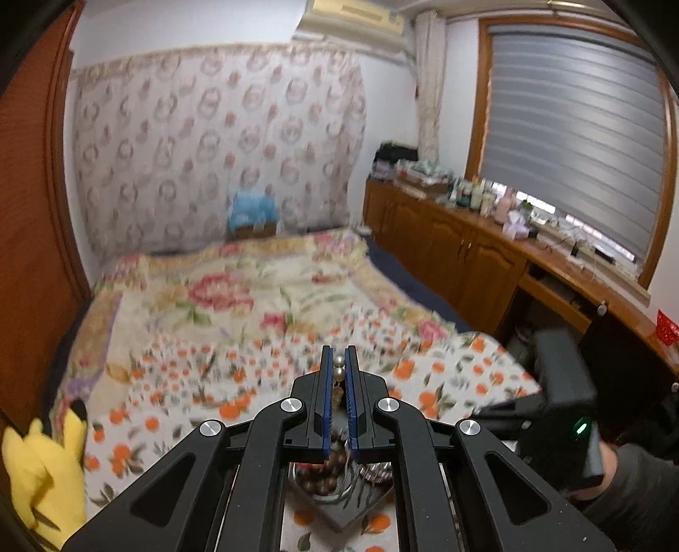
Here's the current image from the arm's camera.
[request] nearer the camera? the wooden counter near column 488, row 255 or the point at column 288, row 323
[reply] point at column 288, row 323
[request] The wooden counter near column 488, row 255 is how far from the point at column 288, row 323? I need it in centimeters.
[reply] 110.3
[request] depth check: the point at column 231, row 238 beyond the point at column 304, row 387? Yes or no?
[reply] yes
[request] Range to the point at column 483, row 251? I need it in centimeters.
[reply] 127.6
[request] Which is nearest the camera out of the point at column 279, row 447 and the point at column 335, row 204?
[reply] point at column 279, row 447
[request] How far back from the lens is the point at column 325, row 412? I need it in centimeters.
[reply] 7.7
